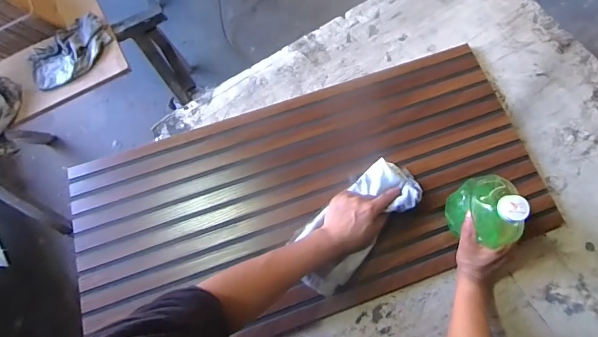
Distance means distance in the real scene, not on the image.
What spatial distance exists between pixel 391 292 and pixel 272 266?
0.212 meters

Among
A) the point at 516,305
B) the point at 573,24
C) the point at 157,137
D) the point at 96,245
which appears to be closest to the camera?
the point at 516,305

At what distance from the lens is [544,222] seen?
1.934 ft

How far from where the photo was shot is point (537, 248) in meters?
0.587

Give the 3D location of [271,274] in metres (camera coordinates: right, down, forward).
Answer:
(-0.033, 0.139, 0.514)

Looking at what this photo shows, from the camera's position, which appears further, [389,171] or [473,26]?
[473,26]

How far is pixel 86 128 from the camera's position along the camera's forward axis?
1.678 m

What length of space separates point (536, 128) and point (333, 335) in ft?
1.652

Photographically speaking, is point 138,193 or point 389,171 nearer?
point 389,171

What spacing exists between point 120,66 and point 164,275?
68.1cm

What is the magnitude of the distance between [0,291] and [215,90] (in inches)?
39.66

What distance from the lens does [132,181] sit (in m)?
0.684

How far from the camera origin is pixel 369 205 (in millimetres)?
565

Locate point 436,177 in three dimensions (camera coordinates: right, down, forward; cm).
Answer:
(24.3, 1.5, 63.5)

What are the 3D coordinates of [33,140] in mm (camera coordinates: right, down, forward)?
(-997, -114, 1572)

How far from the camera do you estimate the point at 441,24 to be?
0.715 m

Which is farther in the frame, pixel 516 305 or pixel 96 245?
pixel 96 245

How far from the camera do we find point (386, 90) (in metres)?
0.691

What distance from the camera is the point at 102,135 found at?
171.3 cm

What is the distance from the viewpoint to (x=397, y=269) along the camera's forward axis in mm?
605

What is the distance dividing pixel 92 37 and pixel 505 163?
1.079m

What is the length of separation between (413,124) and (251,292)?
1.324 ft

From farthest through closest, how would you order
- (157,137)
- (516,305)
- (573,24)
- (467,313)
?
(573,24) → (157,137) → (516,305) → (467,313)
